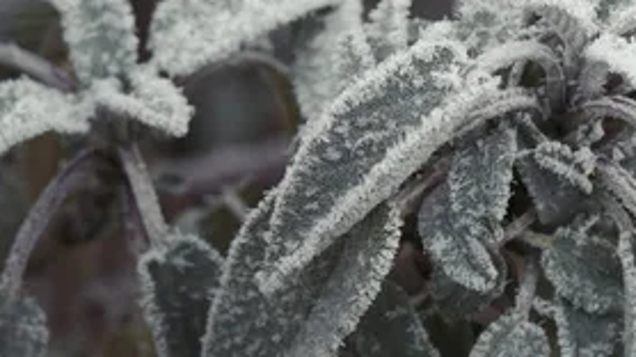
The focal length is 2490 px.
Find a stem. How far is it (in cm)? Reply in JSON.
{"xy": [44, 216], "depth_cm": 41.8}
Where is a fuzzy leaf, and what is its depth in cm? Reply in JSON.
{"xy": [369, 147], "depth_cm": 38.6}
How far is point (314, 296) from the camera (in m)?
0.397
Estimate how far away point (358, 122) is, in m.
0.386
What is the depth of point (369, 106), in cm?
38.6
